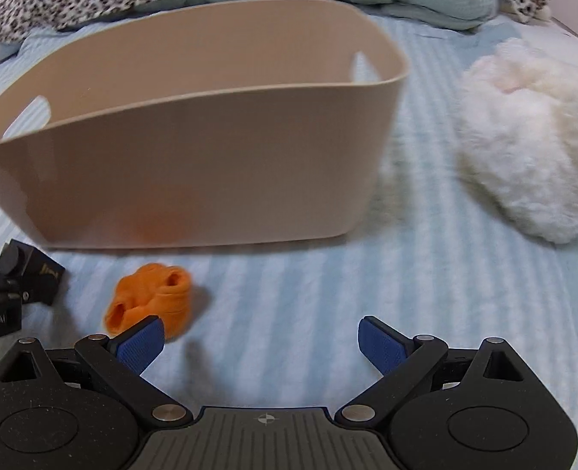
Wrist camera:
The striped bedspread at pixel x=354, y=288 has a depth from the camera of 19.7 cm.
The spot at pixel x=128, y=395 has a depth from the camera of 5.9 cm.
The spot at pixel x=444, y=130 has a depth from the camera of 29.6 cm.
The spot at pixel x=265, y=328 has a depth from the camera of 18.3 cm.
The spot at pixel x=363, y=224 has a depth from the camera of 22.5 cm.
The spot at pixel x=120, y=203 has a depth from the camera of 16.0 cm.
